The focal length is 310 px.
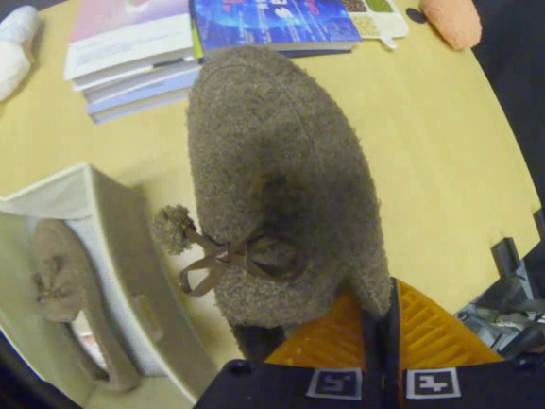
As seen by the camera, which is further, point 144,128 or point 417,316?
point 144,128

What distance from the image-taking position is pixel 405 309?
0.106 m

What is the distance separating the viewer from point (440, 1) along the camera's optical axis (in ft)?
1.505

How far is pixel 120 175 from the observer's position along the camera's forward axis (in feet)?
1.181

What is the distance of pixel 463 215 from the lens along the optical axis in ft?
1.444

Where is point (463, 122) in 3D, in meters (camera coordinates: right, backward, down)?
(0.353, -0.483, -0.178)

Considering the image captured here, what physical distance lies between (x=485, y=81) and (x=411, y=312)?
2.301ft

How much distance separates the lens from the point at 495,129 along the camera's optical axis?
50.1cm

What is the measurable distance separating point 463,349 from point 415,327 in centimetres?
2.2

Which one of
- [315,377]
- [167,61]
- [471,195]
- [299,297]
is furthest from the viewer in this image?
[471,195]

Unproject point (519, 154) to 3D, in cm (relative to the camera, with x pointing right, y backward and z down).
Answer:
(52.6, -50.4, -11.7)

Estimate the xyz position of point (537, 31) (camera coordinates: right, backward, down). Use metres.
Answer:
(0.804, -0.568, -0.653)

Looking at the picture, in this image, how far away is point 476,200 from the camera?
0.452m

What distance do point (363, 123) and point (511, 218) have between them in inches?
14.27

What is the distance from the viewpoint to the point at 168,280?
34.8 cm

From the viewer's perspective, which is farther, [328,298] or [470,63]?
[470,63]

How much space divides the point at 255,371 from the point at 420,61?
627mm

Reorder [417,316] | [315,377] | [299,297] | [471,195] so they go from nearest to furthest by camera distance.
[315,377] < [417,316] < [299,297] < [471,195]

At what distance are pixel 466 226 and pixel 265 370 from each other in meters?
0.481

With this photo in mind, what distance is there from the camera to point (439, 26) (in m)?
0.497

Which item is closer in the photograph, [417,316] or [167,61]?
[417,316]

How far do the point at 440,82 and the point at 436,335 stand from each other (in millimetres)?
588

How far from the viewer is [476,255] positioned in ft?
1.409
